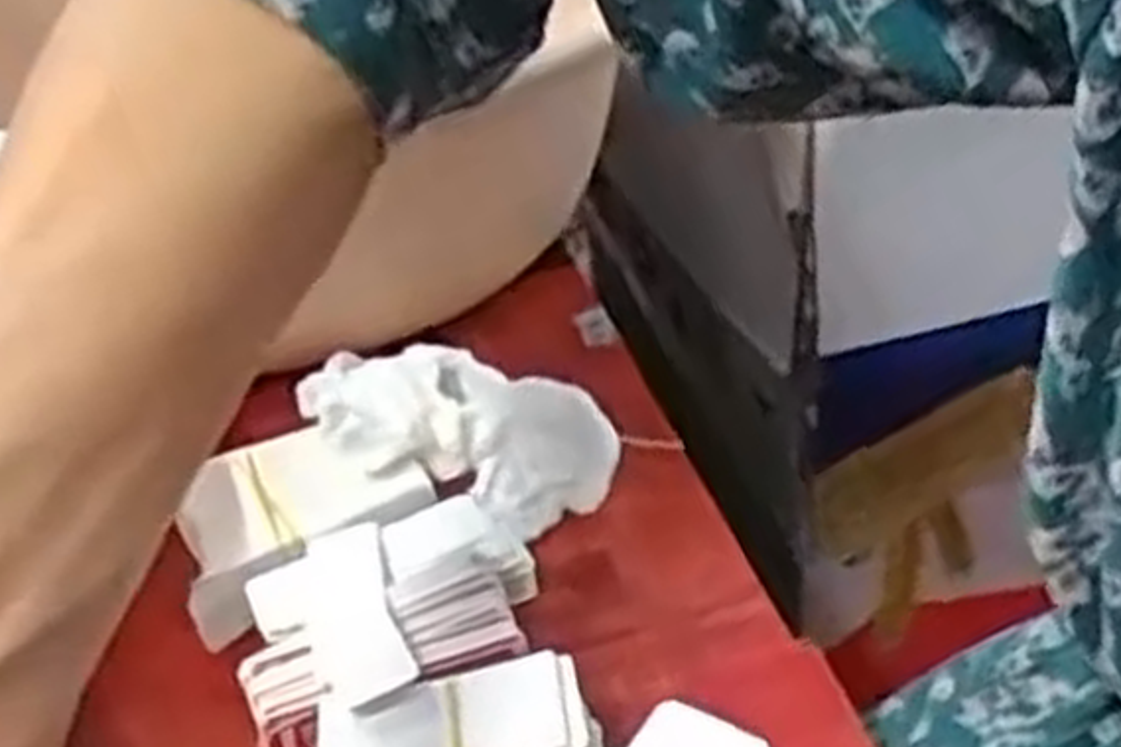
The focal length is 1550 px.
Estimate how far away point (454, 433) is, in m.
0.432
